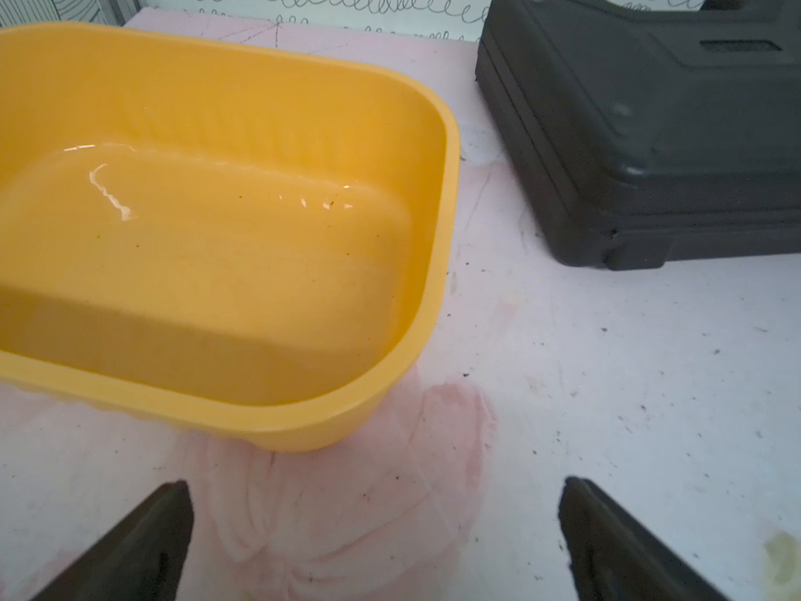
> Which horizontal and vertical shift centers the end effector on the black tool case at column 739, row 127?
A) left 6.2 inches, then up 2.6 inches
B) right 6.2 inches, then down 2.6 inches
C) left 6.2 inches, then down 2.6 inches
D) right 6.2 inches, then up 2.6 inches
D
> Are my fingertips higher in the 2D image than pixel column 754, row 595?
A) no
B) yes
B
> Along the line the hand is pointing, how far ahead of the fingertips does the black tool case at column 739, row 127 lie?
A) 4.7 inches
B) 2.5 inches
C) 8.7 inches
A
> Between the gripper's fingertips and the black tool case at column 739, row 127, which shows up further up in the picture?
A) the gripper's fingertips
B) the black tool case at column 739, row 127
B
